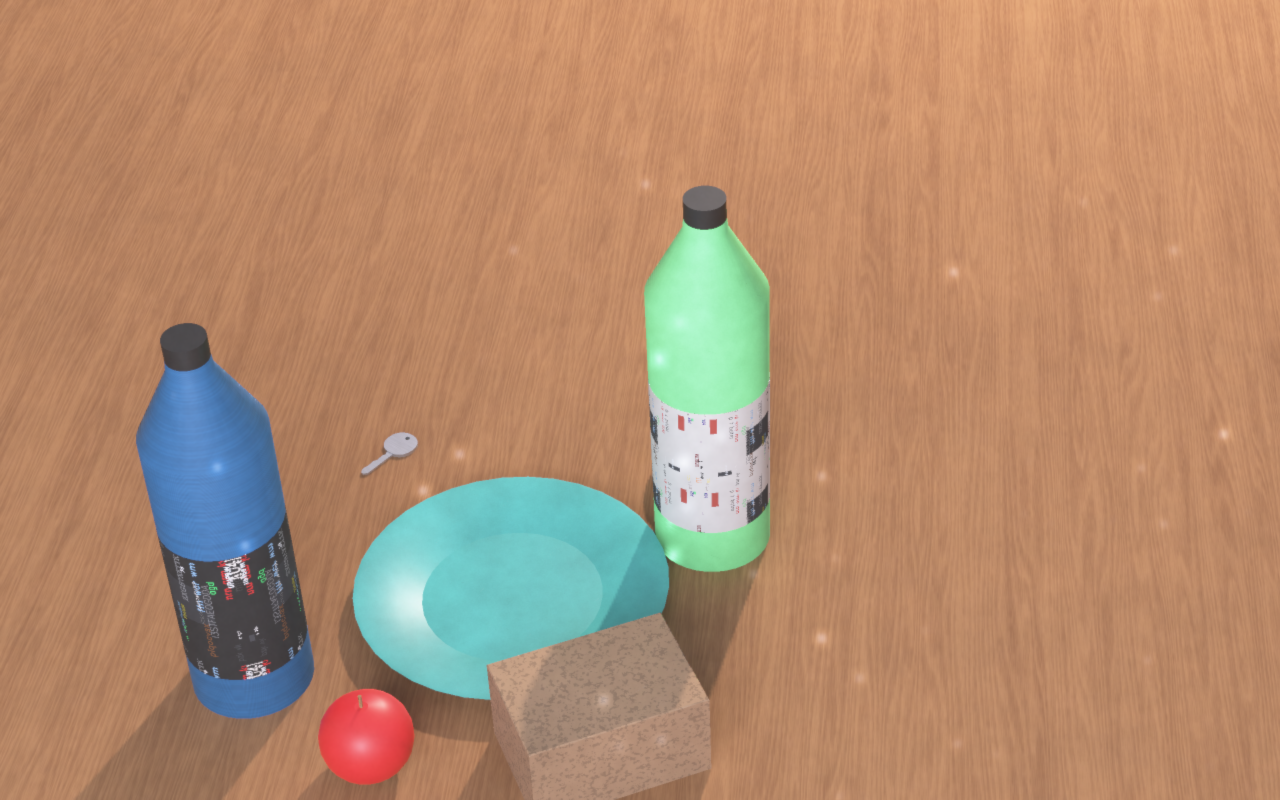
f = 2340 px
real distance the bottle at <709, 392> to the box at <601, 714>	0.24 m.
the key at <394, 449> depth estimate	1.87 m.
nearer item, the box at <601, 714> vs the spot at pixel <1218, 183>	The box at <601, 714>.
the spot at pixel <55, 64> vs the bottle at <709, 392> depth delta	0.71 m.
